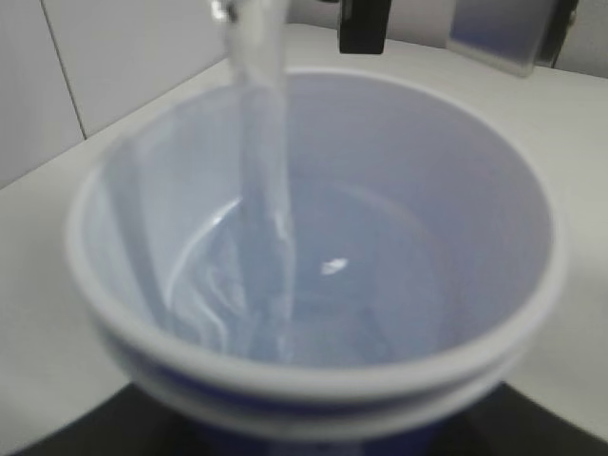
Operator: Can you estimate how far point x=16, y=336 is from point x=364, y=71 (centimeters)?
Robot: Just about 44.2 cm.
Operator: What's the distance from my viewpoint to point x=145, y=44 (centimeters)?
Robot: Depth: 44.7 cm.
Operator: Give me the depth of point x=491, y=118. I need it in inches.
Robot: Roughly 18.2 in.
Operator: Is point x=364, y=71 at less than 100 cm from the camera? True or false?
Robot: true
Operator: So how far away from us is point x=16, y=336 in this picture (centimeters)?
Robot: It's about 25.4 cm away.
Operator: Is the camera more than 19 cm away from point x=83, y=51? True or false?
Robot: true
